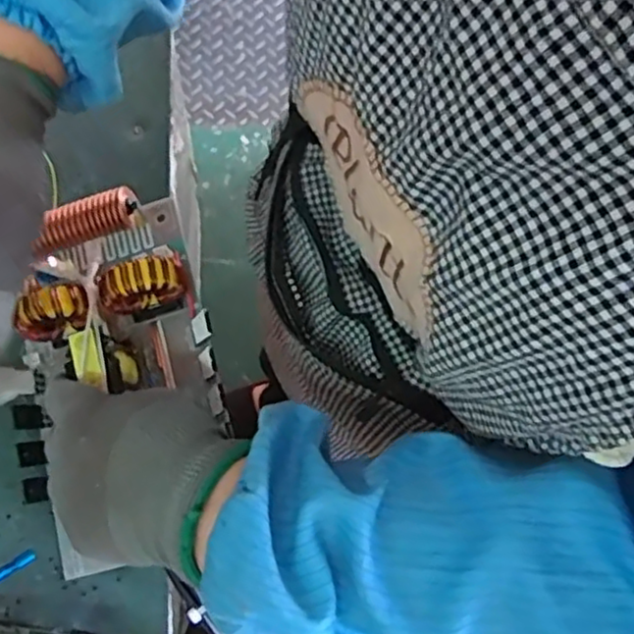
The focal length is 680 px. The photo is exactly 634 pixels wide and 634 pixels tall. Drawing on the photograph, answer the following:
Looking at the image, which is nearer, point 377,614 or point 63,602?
point 377,614

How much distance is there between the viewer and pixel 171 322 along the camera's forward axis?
1.420 feet

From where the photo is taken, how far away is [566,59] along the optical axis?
17.5 cm

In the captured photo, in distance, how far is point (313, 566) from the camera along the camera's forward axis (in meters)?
0.254

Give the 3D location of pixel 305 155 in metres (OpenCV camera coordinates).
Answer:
(-0.009, -0.089, 0.388)

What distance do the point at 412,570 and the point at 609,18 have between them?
0.188 metres

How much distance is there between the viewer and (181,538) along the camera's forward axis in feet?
0.895

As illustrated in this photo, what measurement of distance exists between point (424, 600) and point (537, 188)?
0.151 meters

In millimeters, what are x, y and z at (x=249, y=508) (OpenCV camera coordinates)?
(-26, 72, 253)

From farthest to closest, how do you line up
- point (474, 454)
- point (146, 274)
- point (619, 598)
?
1. point (146, 274)
2. point (474, 454)
3. point (619, 598)

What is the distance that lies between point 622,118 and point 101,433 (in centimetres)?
24.1

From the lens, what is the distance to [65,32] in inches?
11.49

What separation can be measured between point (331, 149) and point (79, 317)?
8.41 inches

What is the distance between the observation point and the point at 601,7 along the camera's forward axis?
16.5cm

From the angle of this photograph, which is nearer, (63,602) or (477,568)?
(477,568)

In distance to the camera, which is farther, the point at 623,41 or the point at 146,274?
the point at 146,274

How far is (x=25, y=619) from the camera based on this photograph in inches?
15.39

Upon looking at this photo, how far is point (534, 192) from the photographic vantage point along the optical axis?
195 mm

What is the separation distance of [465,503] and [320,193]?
0.613 feet

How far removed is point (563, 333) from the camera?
200mm

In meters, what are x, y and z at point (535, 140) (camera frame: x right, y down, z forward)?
(0.054, -0.044, 0.183)

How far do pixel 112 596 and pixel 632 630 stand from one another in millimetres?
294

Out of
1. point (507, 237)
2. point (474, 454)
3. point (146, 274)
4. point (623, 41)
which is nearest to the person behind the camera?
point (623, 41)
